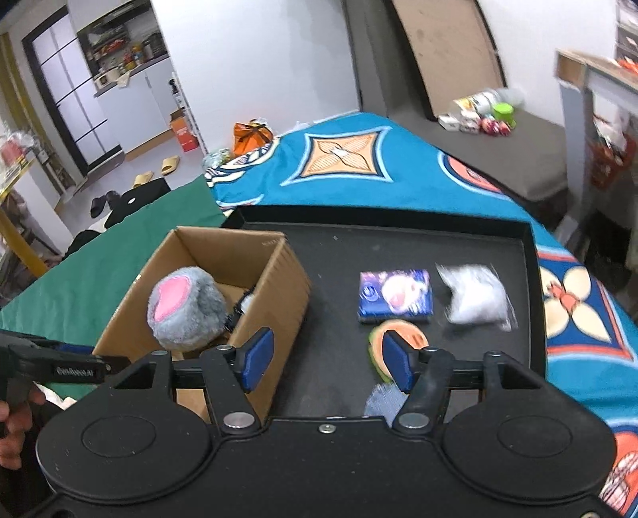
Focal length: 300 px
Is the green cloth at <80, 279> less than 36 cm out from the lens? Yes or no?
no
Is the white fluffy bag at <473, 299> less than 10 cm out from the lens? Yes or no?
no
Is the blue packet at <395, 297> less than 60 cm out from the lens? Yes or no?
yes
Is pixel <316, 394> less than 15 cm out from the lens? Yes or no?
no
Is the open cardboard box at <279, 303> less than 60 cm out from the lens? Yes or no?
yes
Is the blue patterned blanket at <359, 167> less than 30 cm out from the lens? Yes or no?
no
